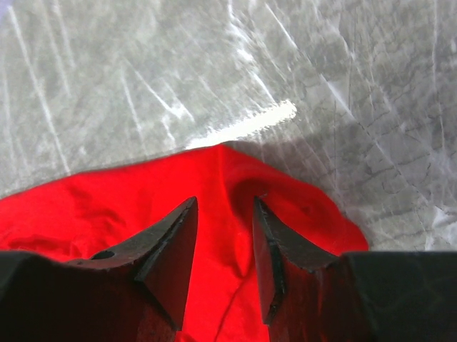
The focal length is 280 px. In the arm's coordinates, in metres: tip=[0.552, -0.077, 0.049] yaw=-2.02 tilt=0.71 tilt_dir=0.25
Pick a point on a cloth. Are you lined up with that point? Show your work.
Cloth: at (67, 219)
Where the gripper would land if it went straight down: (243, 189)
Offset right in the image ~ -0.198 m
Offset up in the image ~ -0.075 m
Image right, in the arm's axes = (cos(yaw), sin(yaw)) = (cos(-2.02), sin(-2.02)) = (-0.434, -0.901)
Image up, in the arm's axes = (-sin(yaw), cos(yaw)) = (0.901, -0.434)
Move = offset right * image right + offset up * image up = -0.198 * (-0.434, -0.901) + (-0.075) * (0.901, -0.434) = (0.018, 0.211) m
New position = tip + move = (0.552, -0.077) + (0.018, 0.211) = (0.570, 0.134) m
Distance to move = sqrt(0.018**2 + 0.211**2) = 0.212 m
Lined up (within 0.02 m)? 0.212 >= 0.02, so no
